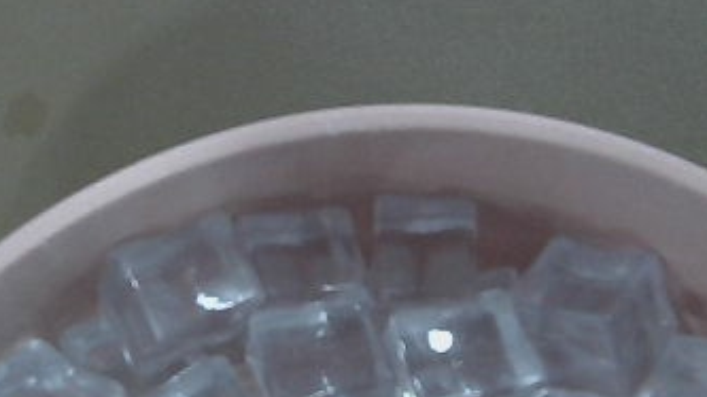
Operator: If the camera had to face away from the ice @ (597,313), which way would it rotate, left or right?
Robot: left
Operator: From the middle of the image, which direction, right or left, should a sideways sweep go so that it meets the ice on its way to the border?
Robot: right
